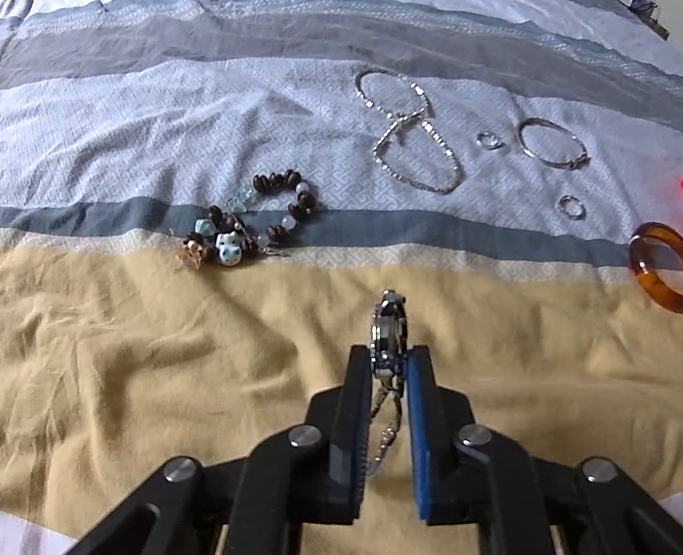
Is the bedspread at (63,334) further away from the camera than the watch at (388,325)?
yes

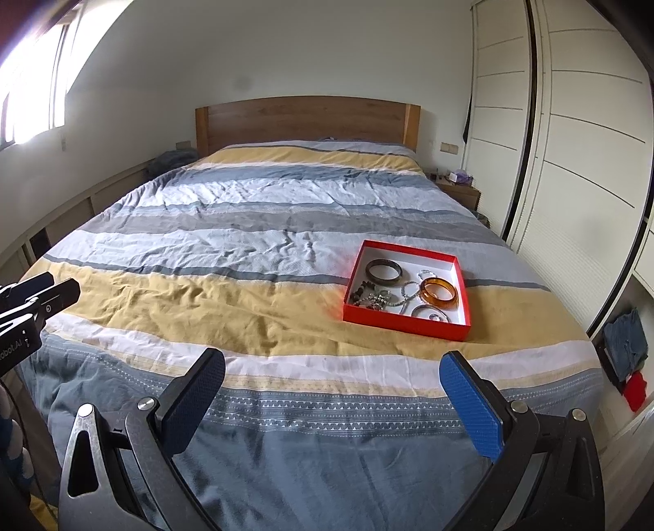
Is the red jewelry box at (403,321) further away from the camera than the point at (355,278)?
no

